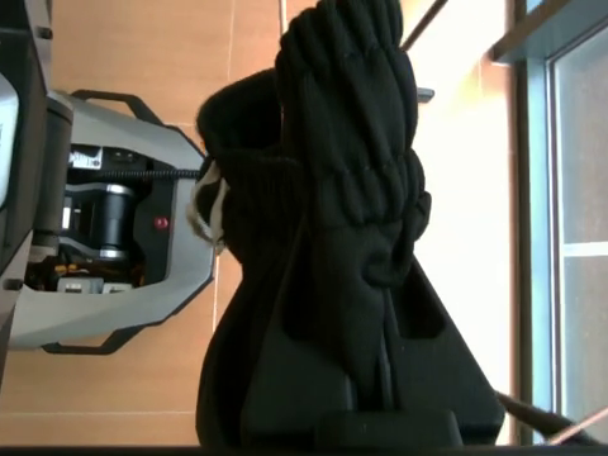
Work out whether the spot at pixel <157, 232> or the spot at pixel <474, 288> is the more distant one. spot at pixel <474, 288>
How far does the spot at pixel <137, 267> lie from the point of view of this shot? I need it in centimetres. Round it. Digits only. 99
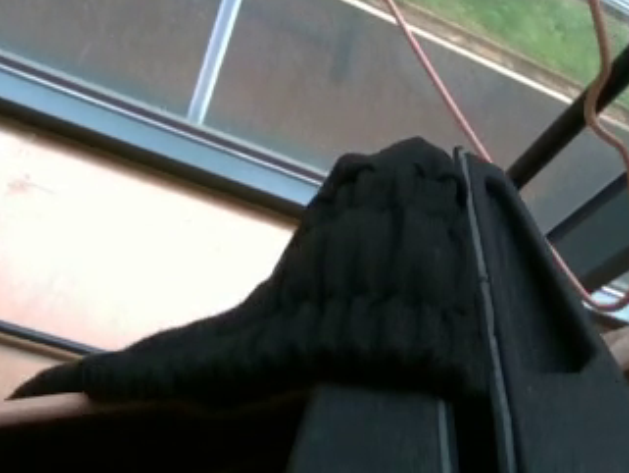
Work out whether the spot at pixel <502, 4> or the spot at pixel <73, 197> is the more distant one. spot at pixel <73, 197>
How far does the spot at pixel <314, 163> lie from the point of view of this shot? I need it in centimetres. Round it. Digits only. 143
